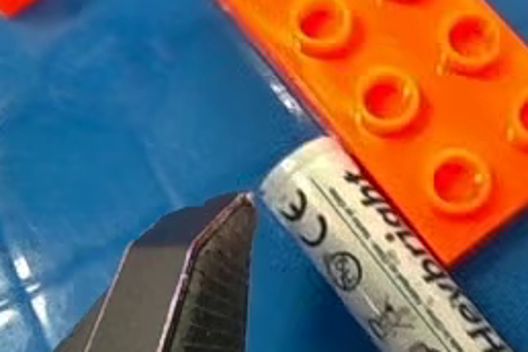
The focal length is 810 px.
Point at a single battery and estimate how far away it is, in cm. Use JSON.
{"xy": [402, 303], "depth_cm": 10.6}
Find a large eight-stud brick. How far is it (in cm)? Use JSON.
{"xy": [402, 56], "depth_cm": 11.7}
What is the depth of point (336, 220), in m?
0.110
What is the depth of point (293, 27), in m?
0.118
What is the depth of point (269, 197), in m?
0.119
